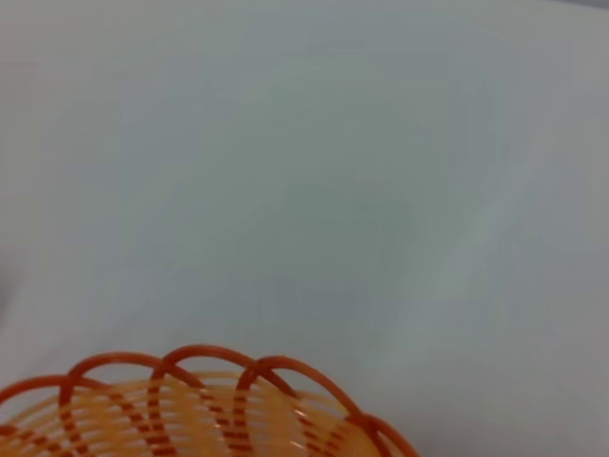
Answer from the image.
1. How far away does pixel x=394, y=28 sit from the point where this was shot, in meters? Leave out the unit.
0.391
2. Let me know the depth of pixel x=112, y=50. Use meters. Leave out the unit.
0.428
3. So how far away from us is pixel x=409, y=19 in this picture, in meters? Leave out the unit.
0.392
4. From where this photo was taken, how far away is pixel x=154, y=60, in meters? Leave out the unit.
0.415
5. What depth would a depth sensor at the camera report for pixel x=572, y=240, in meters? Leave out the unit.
0.295
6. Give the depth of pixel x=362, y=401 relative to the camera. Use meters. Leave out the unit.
0.272
